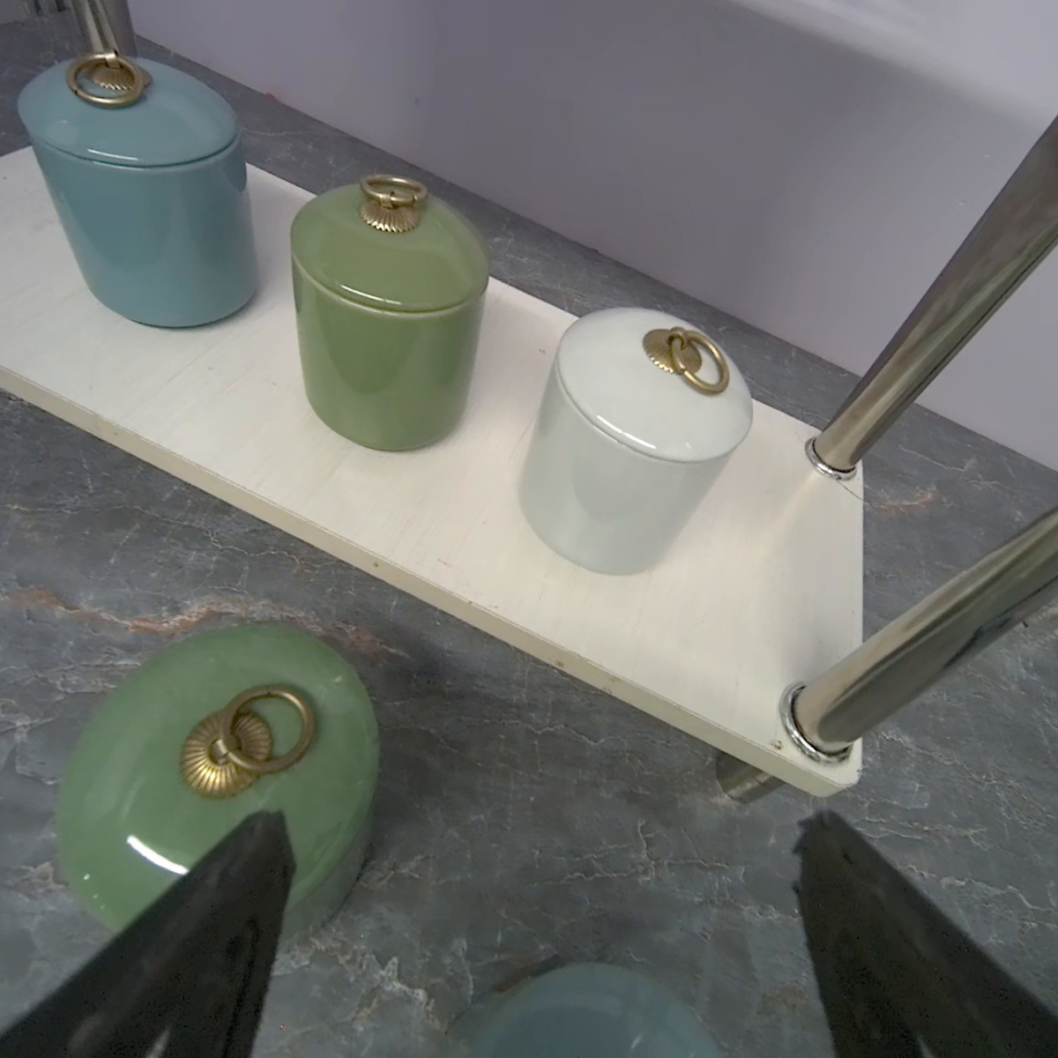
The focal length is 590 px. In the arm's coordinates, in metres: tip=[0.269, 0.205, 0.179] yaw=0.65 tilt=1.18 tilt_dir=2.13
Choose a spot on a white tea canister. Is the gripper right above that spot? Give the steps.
White tea canister: at (646, 413)
Where the gripper would land: (444, 967)
Error right in the picture ≈ 0.039 m
Error up in the picture ≈ 0.131 m
Picture right, in the arm's axes = (cos(yaw), sin(yaw)) = (cos(0.65), sin(0.65)) = (0.796, 0.605)
Picture up, in the arm's axes = (-sin(yaw), cos(yaw)) = (-0.605, 0.796)
Move = error right × picture right + error up × picture up = 0.039 × (0.796, 0.605) + 0.131 × (-0.605, 0.796) = (-0.048, 0.128) m
New position = tip + move = (0.269, 0.205) + (-0.048, 0.128) = (0.221, 0.333) m
Length of the move = √((-0.048)² + 0.128²) = 0.137 m
Lined up (within 0.02 m)? 0.137 ≥ 0.02, so no
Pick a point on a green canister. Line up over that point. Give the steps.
Green canister: at (387, 255)
Where the gripper would land: (444, 967)
Error right in the picture ≈ -0.055 m
Error up in the picture ≈ 0.182 m
Picture right, in the arm's axes = (cos(yaw), sin(yaw)) = (cos(0.65), sin(0.65)) = (0.796, 0.605)
Picture up, in the arm's axes = (-sin(yaw), cos(yaw)) = (-0.605, 0.796)
Move = error right × picture right + error up × picture up = -0.055 × (0.796, 0.605) + 0.182 × (-0.605, 0.796) = (-0.154, 0.112) m
New position = tip + move = (0.269, 0.205) + (-0.154, 0.112) = (0.115, 0.317) m
Length of the move = √((-0.154)² + 0.112²) = 0.190 m
Lined up before moving (within 0.02 m)? 0.190 ≥ 0.02, so no
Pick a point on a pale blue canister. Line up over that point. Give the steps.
Pale blue canister: at (129, 126)
Where the gripper would land: (444, 967)
Error right in the picture ≈ -0.158 m
Error up in the picture ≈ 0.222 m
Picture right, in the arm's axes = (cos(yaw), sin(yaw)) = (cos(0.65), sin(0.65)) = (0.796, 0.605)
Picture up, in the arm's axes = (-sin(yaw), cos(yaw)) = (-0.605, 0.796)
Move = error right × picture right + error up × picture up = -0.158 × (0.796, 0.605) + 0.222 × (-0.605, 0.796) = (-0.260, 0.081) m
New position = tip + move = (0.269, 0.205) + (-0.260, 0.081) = (0.009, 0.286) m
Length of the move = √((-0.260)² + 0.081²) = 0.272 m
Lined up before moving (within 0.02 m)? 0.272 ≥ 0.02, so no
